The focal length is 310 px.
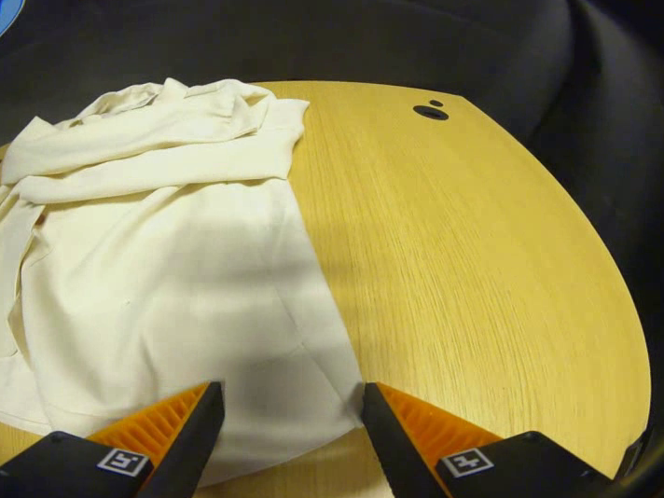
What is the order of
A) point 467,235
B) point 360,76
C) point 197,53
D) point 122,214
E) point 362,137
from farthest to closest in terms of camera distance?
point 360,76 → point 197,53 → point 362,137 → point 467,235 → point 122,214

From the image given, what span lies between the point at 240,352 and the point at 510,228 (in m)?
0.252

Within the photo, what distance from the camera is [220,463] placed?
10.3 cm

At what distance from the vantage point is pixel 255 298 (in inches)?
6.53

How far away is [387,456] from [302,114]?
37.0 centimetres

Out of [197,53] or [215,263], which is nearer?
[215,263]

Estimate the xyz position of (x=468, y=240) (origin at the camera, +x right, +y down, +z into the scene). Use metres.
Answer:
(0.111, -0.010, 0.223)

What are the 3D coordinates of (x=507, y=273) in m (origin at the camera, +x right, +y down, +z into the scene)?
(0.140, 0.019, 0.205)

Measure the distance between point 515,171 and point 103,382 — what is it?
46.6 centimetres

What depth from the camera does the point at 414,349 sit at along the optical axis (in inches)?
6.29

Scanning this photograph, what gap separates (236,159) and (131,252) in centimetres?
11.6

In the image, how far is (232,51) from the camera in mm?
369

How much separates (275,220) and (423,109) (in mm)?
359

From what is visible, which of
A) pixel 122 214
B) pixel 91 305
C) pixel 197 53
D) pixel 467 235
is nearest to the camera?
pixel 91 305

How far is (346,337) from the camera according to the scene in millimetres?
159

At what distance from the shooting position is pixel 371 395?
126 millimetres

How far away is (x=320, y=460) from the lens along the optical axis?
0.113 meters

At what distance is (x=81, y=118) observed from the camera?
284 millimetres

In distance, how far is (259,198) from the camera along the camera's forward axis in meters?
0.216

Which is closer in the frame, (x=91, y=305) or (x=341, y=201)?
(x=91, y=305)

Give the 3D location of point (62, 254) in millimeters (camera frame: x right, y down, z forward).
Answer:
(-200, 0, 155)

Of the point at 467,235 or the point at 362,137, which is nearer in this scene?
the point at 467,235

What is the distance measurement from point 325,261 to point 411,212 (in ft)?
0.306
